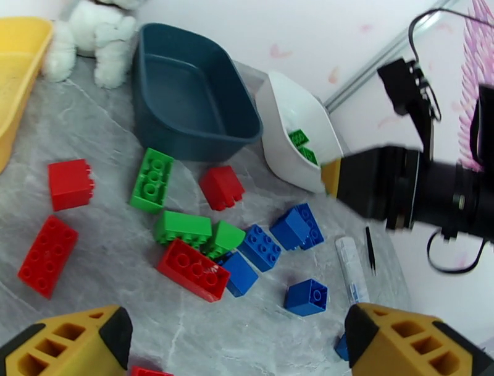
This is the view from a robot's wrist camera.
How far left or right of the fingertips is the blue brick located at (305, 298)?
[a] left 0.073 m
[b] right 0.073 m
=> b
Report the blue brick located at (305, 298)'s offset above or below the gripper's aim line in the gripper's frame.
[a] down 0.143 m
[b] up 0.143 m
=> a
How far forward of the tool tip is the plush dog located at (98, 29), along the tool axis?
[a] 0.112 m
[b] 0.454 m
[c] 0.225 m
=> c
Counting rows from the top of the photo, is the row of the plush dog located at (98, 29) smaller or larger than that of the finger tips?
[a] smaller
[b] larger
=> a
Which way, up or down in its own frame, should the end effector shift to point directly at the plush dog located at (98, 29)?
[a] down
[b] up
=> b
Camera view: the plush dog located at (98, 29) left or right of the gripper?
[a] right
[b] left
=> b
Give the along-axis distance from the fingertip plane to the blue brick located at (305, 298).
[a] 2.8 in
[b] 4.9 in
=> b
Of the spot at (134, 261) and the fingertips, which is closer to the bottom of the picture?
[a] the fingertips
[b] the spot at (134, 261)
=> a
